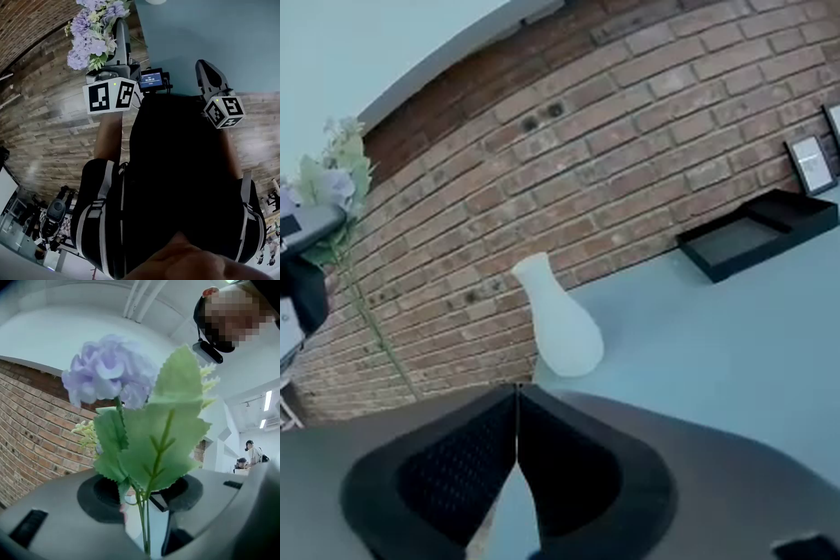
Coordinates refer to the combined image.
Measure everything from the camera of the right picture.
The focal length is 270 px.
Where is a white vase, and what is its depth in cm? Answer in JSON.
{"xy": [560, 317], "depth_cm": 40.4}
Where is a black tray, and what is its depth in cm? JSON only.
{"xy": [761, 234], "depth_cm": 48.3}
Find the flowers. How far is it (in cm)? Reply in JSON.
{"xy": [320, 184], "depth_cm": 23.1}
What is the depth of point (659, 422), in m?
0.071
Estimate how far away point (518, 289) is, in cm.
78.9
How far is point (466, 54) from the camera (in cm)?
57.4
